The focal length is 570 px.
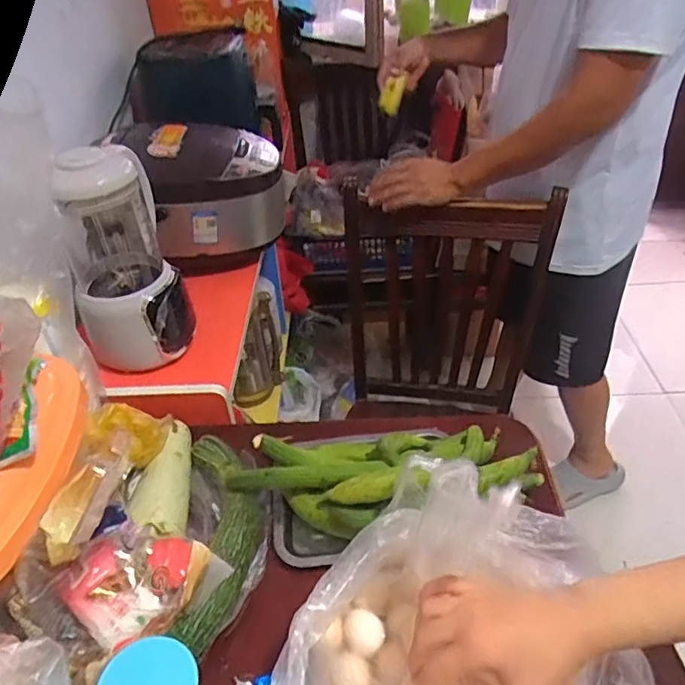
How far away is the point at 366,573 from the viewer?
57.1cm

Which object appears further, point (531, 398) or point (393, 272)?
point (531, 398)

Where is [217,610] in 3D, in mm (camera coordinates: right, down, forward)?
(-132, 284, 598)

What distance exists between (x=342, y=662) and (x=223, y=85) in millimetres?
1176

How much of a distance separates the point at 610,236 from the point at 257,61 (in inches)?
44.40

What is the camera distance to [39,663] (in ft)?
1.30

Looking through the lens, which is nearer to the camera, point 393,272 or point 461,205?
point 461,205

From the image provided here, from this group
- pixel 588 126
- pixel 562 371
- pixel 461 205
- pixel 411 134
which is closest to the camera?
pixel 588 126

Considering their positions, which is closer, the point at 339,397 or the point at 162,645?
the point at 162,645

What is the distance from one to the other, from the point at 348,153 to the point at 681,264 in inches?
58.18

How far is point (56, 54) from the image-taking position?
42.47 inches

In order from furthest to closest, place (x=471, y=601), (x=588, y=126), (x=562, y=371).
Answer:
(x=562, y=371), (x=588, y=126), (x=471, y=601)

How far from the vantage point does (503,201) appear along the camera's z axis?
3.311 feet

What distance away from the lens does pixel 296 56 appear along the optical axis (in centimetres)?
168.4

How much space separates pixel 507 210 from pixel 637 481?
1277 millimetres

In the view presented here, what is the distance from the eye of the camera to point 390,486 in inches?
25.01

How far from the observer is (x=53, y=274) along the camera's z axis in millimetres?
665

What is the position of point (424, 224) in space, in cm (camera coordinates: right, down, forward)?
(15.2, -21.9, 105.4)

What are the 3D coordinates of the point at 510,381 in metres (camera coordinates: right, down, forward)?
(0.402, 0.093, 1.352)

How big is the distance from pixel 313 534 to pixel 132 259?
49.6 centimetres

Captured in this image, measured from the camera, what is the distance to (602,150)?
3.003 feet

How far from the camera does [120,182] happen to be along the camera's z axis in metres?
0.75

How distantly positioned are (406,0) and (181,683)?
177.8cm
